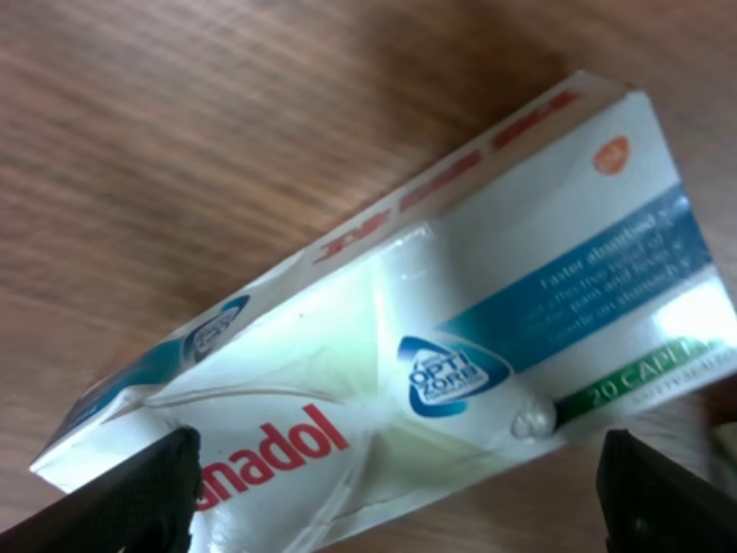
How much distance lies between the surface at (109, 389) and the surface at (651, 347), point to point (mm)? Leave out the unit.
104
Which of the surface at (48, 486) and the surface at (594, 304) is at the greater distance from the camera?
surface at (48, 486)
Tell me the distance from the viewpoint to the surface at (109, 389). Answer in mm. Leave out the unit.
107
From where this photo was taken, how far away is the surface at (547, 63) (mm)? Leave out the unit.
81
Depth to the surface at (651, 347), please. Answer in mm. Leave out the unit.
77
